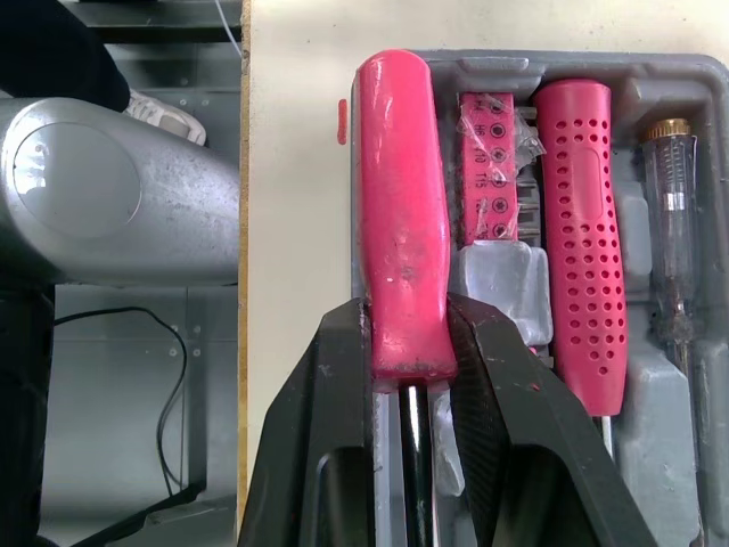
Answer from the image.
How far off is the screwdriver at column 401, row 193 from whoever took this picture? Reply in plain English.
The screwdriver at column 401, row 193 sits about 9.6 cm away.
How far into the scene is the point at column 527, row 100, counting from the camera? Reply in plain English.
About 14.3 cm from the camera.
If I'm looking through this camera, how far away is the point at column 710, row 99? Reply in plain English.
Somewhere near 13.6 cm.
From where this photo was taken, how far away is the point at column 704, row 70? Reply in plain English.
13.5 cm, roughly.
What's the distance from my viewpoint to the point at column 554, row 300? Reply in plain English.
I'd estimate 13.6 cm.
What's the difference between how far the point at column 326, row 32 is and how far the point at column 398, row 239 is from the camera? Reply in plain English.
Roughly 6.4 cm.
